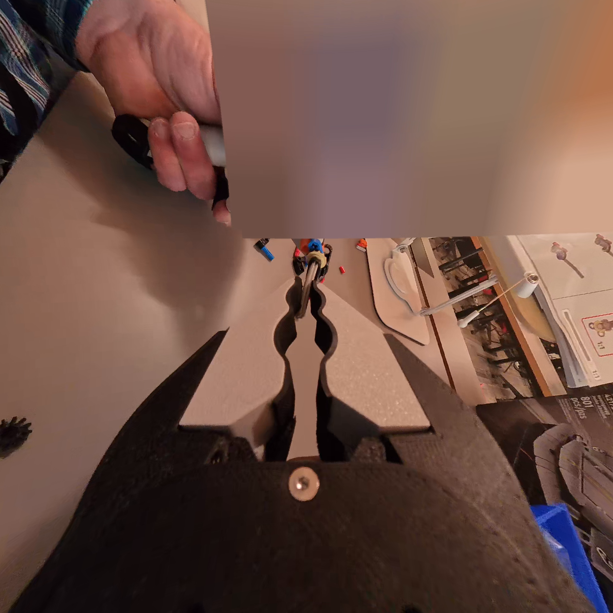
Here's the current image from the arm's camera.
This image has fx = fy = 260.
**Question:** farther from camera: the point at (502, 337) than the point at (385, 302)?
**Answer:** Yes.

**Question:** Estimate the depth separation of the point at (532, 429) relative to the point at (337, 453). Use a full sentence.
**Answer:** Behind the point at (337, 453), at a greater camera distance, sits the point at (532, 429), by 0.198 meters.

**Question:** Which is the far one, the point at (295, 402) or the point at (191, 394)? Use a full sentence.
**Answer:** Of the pair the point at (295, 402) and the point at (191, 394), the one farther out is the point at (295, 402).

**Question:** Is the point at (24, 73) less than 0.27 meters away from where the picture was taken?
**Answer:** Yes.

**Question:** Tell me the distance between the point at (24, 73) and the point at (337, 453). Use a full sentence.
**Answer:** The point at (337, 453) lies at a distance from the point at (24, 73) of about 0.332 meters.

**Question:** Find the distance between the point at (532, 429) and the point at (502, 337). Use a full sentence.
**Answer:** Between the point at (532, 429) and the point at (502, 337), the distance is 4.670 meters.

